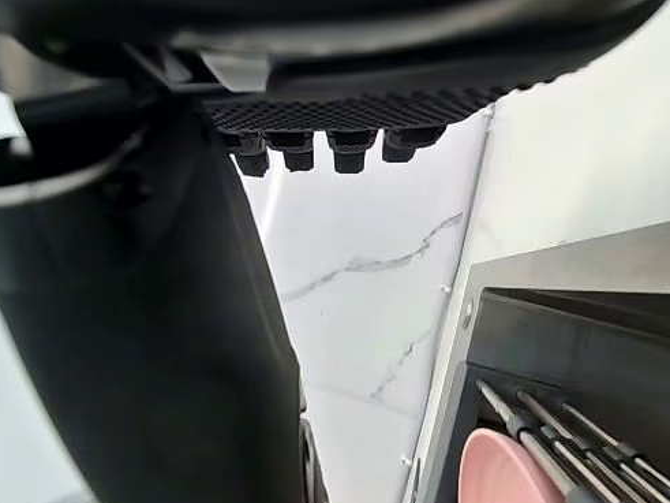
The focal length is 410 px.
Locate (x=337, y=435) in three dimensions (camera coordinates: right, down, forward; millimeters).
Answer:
(1, 217, 488)

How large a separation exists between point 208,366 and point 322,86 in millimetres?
43

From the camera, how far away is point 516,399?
0.294 m

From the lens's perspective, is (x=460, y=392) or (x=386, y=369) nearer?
(x=460, y=392)

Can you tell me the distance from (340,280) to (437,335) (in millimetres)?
129

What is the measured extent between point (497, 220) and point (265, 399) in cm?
39.6

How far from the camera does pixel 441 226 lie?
0.489 meters

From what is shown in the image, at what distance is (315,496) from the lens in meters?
0.089

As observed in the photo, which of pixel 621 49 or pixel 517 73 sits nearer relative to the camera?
pixel 517 73

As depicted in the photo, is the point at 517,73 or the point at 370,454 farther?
the point at 370,454

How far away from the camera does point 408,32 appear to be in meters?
0.052

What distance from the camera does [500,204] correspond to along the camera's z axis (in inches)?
16.56

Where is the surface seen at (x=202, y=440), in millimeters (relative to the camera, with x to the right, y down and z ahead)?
(-19, 27, 57)

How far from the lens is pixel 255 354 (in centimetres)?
6.2

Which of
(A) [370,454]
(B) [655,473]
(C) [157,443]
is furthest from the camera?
(A) [370,454]

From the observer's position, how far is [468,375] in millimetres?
317

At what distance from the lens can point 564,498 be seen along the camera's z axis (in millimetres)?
169

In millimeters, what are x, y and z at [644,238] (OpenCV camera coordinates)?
(102, -4, 138)

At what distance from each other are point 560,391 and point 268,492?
308 mm

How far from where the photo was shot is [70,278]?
0.044 m

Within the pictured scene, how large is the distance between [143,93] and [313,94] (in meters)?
0.024

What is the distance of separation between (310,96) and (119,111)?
0.091ft

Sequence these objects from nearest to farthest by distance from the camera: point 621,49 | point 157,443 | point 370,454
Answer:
point 157,443 < point 621,49 < point 370,454
